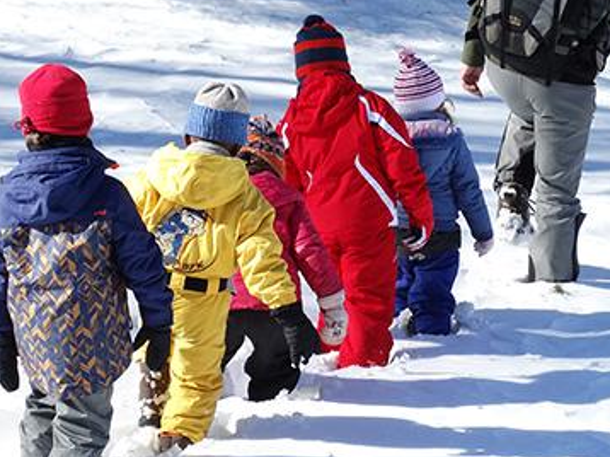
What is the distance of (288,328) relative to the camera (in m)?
4.55

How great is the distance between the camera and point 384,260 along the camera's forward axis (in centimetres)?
522

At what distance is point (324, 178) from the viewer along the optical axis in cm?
517

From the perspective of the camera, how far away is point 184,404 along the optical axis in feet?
14.5

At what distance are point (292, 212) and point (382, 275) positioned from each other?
2.01ft

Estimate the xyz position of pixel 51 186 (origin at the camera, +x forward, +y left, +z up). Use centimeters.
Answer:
(387, 75, 13)

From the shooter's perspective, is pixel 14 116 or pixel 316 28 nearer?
pixel 316 28

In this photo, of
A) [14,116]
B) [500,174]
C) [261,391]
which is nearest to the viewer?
[261,391]

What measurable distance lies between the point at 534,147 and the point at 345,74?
115 cm

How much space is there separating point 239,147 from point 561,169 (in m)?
1.74

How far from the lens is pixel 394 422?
14.9ft

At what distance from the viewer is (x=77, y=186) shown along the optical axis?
153 inches

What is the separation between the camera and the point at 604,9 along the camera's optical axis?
17.2ft

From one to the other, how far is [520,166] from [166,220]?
224 cm

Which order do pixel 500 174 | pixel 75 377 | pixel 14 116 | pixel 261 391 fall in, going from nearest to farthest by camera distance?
pixel 75 377, pixel 261 391, pixel 500 174, pixel 14 116

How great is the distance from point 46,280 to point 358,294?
1594 millimetres

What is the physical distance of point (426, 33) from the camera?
1005 cm

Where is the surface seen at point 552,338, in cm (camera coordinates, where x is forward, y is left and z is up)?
(534, -105, -47)

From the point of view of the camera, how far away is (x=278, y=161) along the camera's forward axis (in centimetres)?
490

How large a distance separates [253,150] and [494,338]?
1398 millimetres

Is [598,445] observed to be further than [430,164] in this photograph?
No

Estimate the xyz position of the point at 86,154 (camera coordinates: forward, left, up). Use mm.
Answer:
(3927, 662, 228)

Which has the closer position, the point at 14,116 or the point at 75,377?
the point at 75,377
